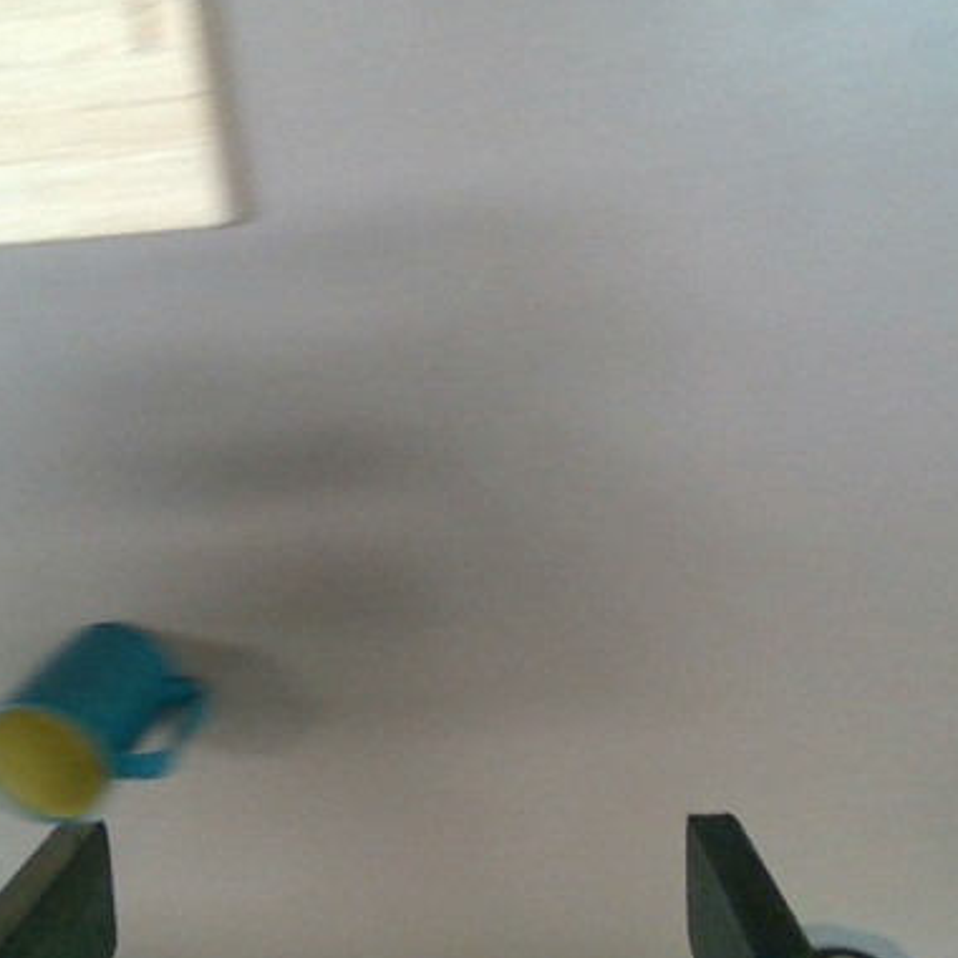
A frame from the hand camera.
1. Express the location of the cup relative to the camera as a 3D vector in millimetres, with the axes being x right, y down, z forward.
(-225, 146, 539)
